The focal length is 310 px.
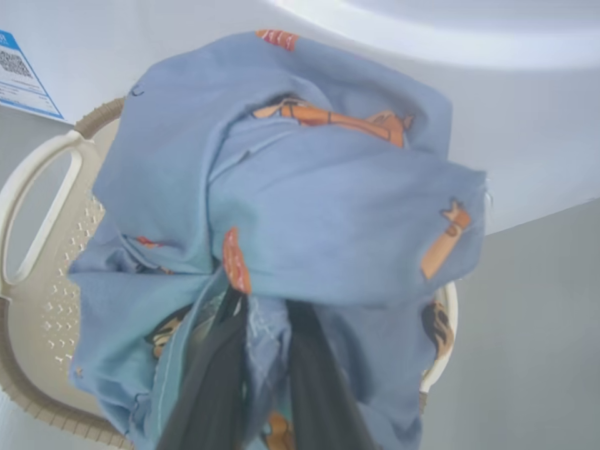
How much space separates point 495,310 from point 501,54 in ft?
1.091

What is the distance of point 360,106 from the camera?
91 millimetres

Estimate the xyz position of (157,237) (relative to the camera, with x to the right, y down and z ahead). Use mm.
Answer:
(-39, 4, 82)

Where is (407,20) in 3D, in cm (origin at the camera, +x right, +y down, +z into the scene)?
(5.8, -11.0, 16.6)

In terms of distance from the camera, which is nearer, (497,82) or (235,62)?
(235,62)

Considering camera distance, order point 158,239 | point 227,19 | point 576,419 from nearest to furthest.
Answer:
point 158,239
point 227,19
point 576,419

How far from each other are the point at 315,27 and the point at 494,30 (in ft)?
0.312

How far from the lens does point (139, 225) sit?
3.18 inches

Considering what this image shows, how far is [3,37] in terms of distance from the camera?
0.596ft

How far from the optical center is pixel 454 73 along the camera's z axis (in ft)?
0.600

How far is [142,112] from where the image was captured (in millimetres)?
88

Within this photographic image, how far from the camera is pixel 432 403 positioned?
347 millimetres

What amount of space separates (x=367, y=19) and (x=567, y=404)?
0.498 metres

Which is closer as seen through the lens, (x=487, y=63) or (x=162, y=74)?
(x=162, y=74)

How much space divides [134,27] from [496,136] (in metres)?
0.253

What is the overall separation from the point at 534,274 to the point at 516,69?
0.363 m

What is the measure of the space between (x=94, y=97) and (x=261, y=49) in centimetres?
21.8

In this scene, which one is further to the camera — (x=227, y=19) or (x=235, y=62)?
(x=227, y=19)

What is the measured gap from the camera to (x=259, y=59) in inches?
3.67

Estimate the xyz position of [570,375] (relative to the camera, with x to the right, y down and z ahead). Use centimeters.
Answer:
(34.3, 19.2, 40.9)

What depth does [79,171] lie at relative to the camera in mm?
191

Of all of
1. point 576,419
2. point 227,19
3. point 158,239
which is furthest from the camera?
point 576,419

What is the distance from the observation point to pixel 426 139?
0.285 feet
